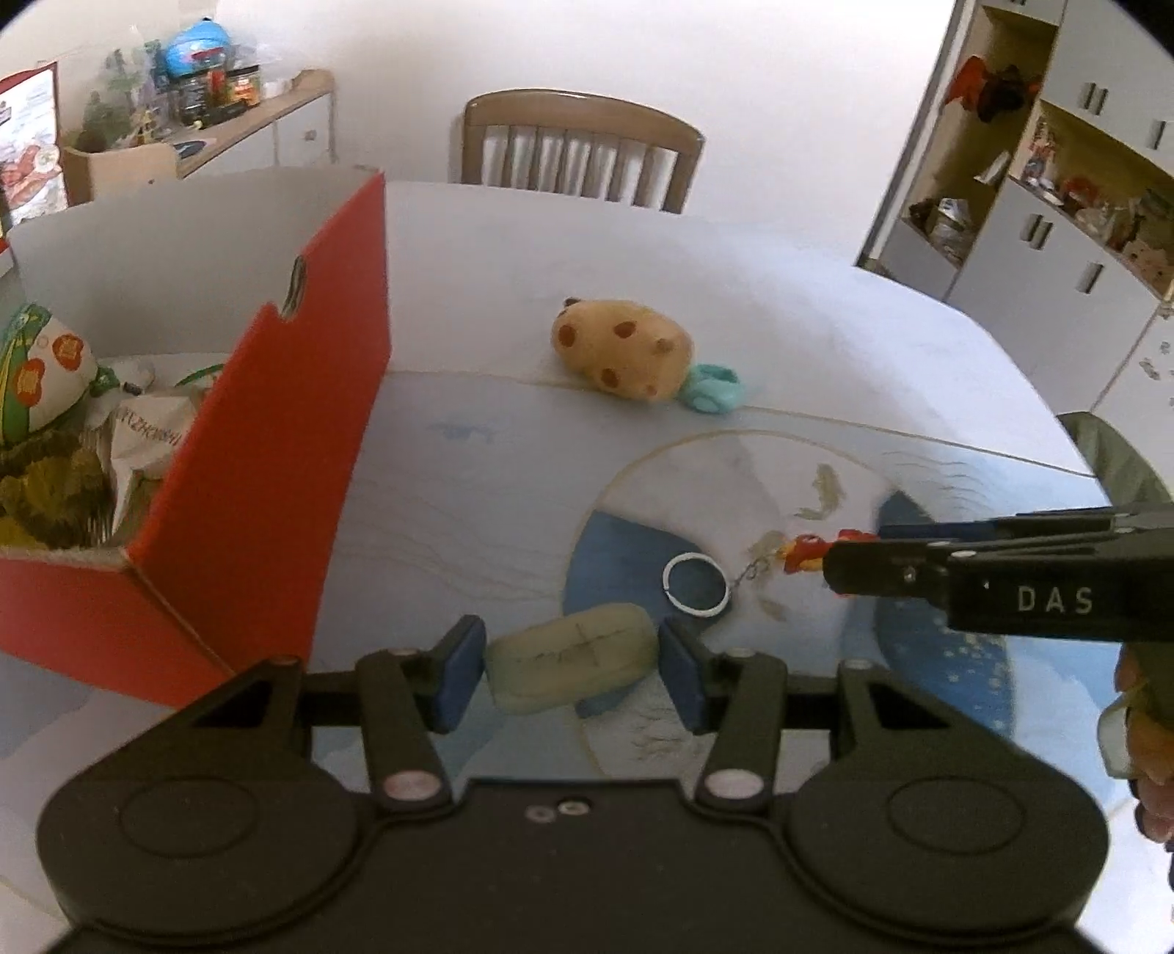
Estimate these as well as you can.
In top-left-origin pixel coordinates, would checking whether the y of the pale yellow-green soft block at pixel (573, 652) is below the y of the tan spotted plush numerically return true?
=> no
A list sorted from nearest to farthest from the camera puts the tan spotted plush before the pale yellow-green soft block at pixel (573, 652). Is that order wrong or correct?
=> wrong
Compared with the tan spotted plush, does the pale yellow-green soft block at pixel (573, 652) need the focus ring turned more toward minimum focus?
=> yes
